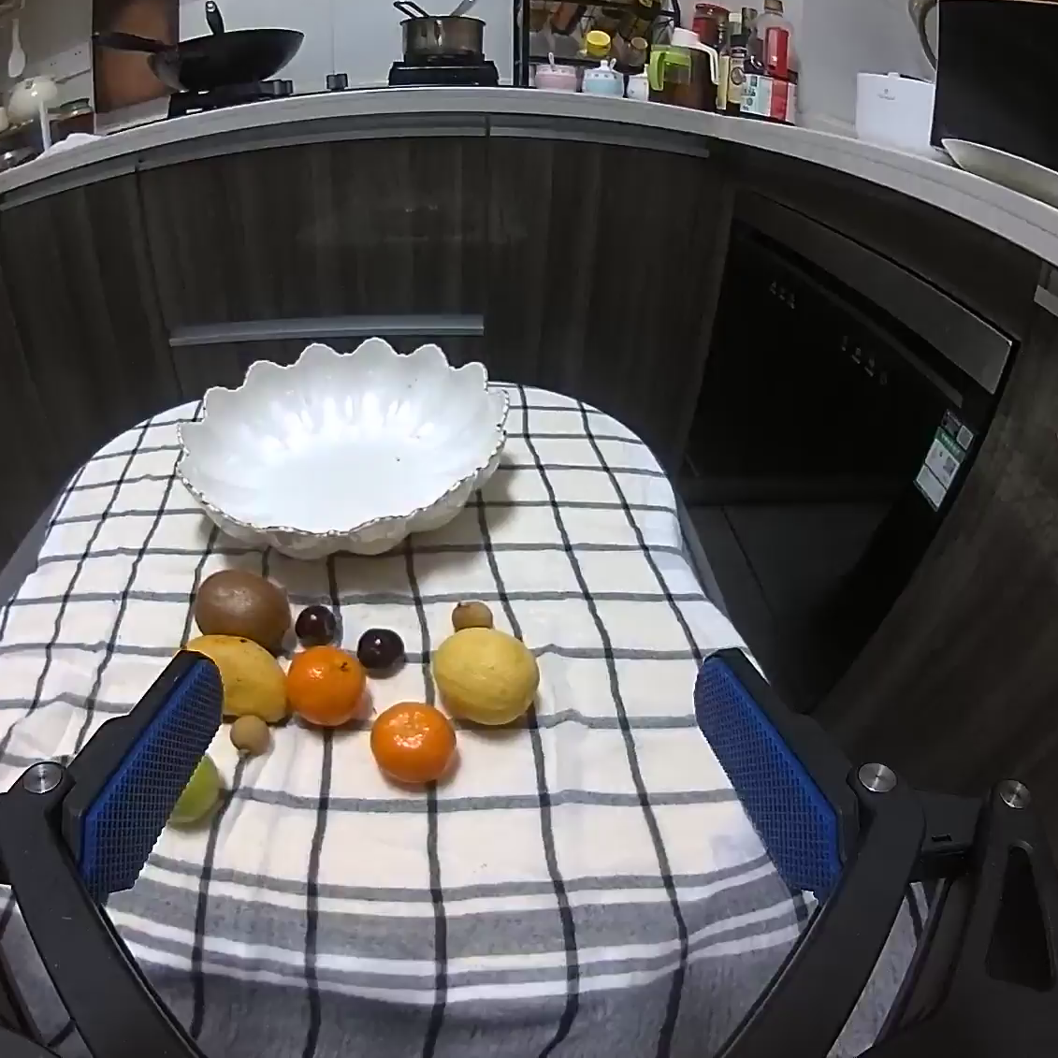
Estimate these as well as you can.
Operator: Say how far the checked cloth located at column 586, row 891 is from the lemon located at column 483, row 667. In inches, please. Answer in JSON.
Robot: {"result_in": 5}
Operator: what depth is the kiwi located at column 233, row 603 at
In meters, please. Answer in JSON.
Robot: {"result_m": 0.34}
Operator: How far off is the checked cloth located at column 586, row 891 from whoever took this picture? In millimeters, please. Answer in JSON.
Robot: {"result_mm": 236}
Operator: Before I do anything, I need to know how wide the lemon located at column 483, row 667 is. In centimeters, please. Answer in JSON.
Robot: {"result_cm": 6}
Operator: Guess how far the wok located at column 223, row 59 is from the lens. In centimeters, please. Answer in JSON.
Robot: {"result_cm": 80}
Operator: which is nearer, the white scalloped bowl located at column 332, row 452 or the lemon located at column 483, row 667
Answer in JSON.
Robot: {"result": "lemon"}
